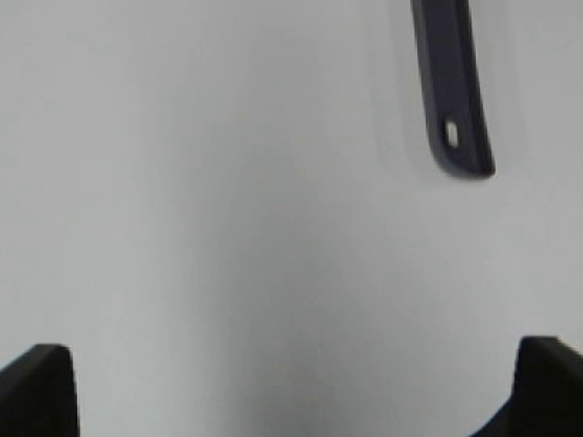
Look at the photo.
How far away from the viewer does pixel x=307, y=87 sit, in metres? approx. 0.413 metres
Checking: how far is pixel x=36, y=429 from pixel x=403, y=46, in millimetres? approx. 360 millimetres
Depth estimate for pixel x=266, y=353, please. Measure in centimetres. approx. 37.5 centimetres
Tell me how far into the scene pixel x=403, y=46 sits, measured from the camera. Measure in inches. approx. 16.6 inches
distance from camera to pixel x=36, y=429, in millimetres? approx. 102 millimetres
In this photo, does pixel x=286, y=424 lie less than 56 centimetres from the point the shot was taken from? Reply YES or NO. YES
